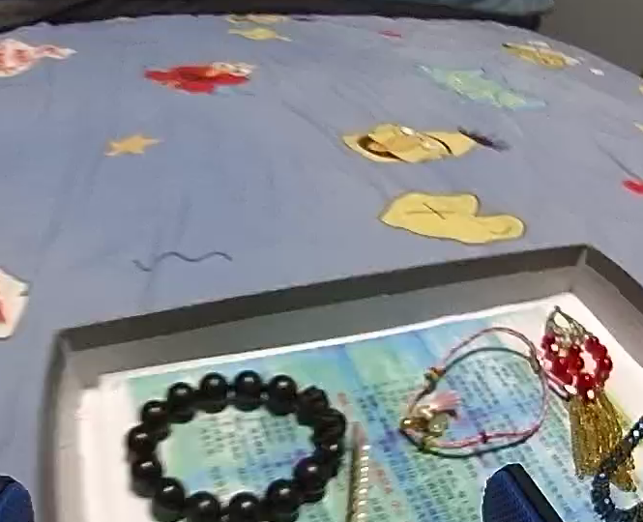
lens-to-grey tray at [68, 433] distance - 22 centimeters
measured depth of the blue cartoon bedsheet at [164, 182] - 44 centimeters
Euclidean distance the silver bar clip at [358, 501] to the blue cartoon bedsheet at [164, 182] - 30 centimeters
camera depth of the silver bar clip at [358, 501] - 22 centimeters
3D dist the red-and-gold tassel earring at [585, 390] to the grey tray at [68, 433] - 24 centimeters
